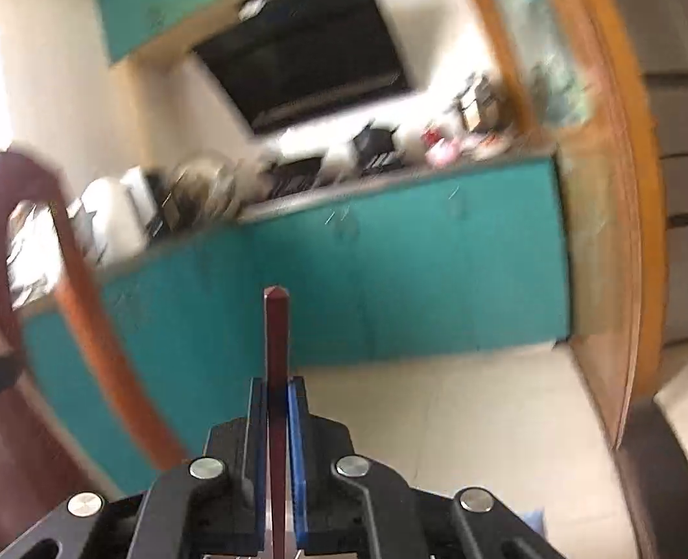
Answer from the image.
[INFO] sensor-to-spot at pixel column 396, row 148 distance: 5ft
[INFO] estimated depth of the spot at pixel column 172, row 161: 6ft
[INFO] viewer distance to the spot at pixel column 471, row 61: 5ft
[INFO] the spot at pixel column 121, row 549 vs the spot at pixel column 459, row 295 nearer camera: The spot at pixel column 121, row 549
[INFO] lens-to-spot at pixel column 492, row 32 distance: 5ft
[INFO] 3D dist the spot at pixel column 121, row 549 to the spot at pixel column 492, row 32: 6ft
